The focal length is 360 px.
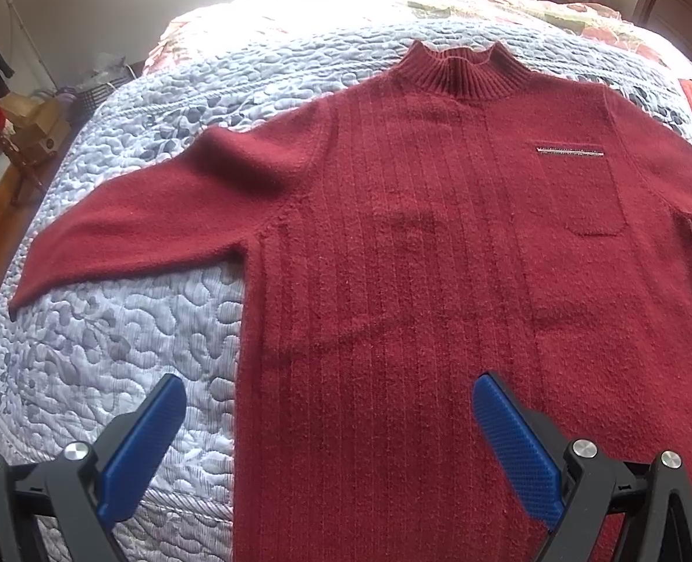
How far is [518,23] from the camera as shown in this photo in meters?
0.851

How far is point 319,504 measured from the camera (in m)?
0.217

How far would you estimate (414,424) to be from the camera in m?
0.232

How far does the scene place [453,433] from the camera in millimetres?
226

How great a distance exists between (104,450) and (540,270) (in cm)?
30.2

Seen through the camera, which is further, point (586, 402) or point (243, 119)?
point (243, 119)

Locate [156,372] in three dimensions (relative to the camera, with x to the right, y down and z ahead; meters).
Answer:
(-0.163, 0.081, 0.271)

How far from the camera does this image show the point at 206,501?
0.750ft

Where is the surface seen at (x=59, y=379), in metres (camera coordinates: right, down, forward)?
(-0.273, 0.097, 0.252)

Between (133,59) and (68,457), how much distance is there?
7.880ft

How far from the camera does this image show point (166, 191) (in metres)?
0.350

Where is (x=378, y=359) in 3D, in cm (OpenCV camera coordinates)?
(2.4, 5.7, 25.4)

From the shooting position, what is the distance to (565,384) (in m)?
0.224

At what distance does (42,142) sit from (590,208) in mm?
2563

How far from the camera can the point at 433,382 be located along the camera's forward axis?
242mm

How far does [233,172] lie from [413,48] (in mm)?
257

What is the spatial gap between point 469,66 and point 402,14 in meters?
0.839

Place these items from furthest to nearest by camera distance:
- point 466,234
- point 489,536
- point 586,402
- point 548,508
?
point 466,234 > point 586,402 > point 489,536 > point 548,508

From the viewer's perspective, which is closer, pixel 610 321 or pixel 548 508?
pixel 548 508

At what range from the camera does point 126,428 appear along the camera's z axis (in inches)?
3.00

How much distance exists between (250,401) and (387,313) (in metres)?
0.121

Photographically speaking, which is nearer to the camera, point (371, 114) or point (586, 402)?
point (586, 402)

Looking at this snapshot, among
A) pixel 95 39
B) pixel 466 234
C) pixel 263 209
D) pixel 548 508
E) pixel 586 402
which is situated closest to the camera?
pixel 548 508
